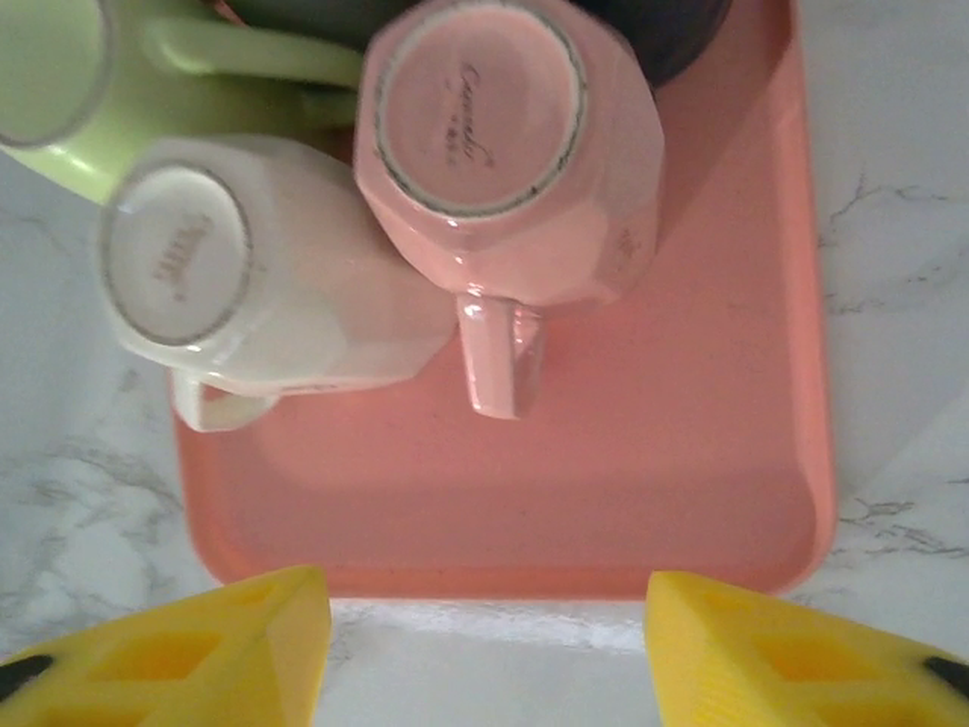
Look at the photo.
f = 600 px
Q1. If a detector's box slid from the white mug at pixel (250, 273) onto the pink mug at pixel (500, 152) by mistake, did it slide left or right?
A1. Right

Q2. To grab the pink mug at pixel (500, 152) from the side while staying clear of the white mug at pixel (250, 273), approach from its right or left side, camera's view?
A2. Right

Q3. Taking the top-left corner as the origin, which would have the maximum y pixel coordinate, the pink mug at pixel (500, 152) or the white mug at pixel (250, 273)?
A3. The white mug

